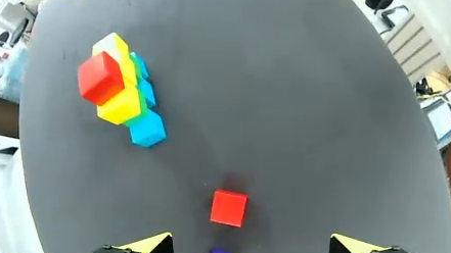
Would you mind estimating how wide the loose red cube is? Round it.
3 centimetres

